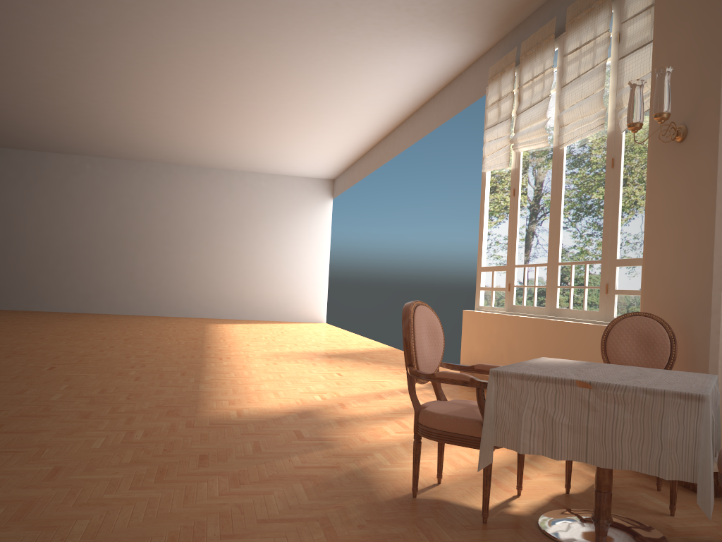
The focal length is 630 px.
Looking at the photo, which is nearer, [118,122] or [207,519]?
[207,519]

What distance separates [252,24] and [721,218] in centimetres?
579

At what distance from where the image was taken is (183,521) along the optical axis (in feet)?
8.26

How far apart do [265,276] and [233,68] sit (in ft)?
28.4

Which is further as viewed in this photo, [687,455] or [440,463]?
[440,463]

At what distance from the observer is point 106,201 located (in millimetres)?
16064

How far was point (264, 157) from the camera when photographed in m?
14.9

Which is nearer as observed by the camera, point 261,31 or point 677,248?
point 677,248

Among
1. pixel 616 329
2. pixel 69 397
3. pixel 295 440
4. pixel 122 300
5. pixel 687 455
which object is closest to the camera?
pixel 687 455

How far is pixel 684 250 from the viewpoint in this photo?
347 centimetres

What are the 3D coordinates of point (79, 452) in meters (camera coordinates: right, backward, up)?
(-1.54, -3.42, -0.95)

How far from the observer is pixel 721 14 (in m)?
3.30

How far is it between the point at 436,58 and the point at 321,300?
10099 mm

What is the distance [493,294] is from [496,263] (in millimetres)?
346

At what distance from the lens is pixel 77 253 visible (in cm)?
1590

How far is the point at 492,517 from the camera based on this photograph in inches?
108

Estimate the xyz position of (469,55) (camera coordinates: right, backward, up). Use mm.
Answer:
(1367, -7894, 2816)

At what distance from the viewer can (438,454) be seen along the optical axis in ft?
10.5

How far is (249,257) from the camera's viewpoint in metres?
16.9

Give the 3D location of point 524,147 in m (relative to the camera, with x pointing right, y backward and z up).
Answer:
(1.64, -6.26, 1.32)

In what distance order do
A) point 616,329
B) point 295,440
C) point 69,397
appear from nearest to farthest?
1. point 616,329
2. point 295,440
3. point 69,397

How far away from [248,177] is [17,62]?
8.06 meters

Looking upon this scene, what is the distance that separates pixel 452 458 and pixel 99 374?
396 centimetres
